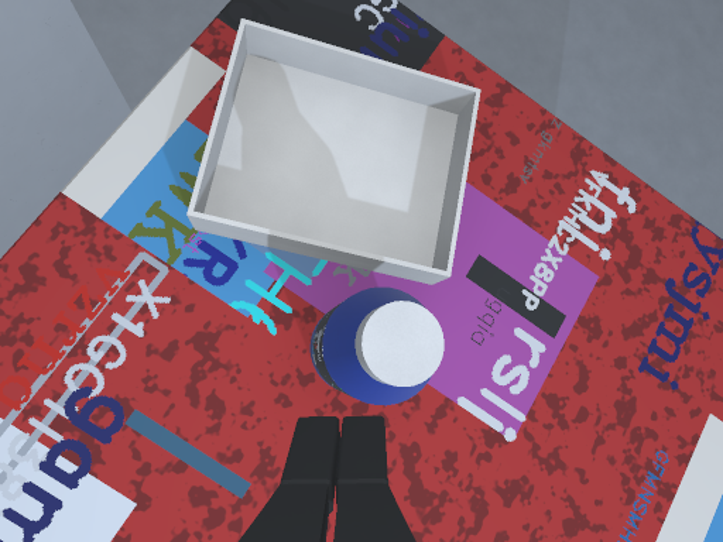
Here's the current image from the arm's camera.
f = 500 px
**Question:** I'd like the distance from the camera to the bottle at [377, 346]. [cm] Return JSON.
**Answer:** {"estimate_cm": 17.3}

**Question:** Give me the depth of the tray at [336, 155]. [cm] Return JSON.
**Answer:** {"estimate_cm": 28.6}

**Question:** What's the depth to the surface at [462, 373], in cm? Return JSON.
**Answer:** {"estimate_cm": 28.2}

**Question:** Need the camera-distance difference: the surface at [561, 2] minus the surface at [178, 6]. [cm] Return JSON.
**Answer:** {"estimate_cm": 21.7}

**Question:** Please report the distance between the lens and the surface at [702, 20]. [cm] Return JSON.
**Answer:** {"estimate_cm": 151.3}

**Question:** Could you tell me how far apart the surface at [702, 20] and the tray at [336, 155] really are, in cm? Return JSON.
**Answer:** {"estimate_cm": 175.8}

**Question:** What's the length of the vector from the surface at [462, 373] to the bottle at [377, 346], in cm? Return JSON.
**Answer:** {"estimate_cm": 12.4}

